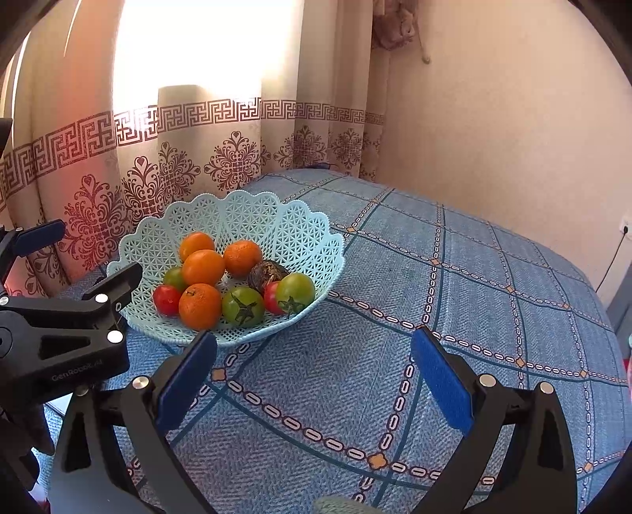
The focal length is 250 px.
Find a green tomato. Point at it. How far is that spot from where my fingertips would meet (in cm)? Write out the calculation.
Where the fingertips would meet: at (315, 328), depth ≈ 12.9 cm
Green tomato: at (242, 304), depth ≈ 17.3 cm
Ahead = object depth - fingertip depth = 17.3 - 12.9 = 4.4 cm
Right of the fingertips ≈ -5.3 cm
Down from the fingertips ≈ -0.5 cm
Straight-line distance = √(ahead² + right² + down²) = √(4.4² + (-5.3)² + (-0.5)²) = 6.9 cm
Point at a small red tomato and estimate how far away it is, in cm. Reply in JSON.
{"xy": [165, 297], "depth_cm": 17.2}
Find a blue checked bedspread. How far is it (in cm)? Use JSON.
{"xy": [323, 407], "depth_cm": 14.5}
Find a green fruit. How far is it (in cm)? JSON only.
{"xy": [174, 279], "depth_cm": 19.3}
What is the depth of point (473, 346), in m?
0.19
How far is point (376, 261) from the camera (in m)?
0.29
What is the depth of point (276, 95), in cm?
46.1
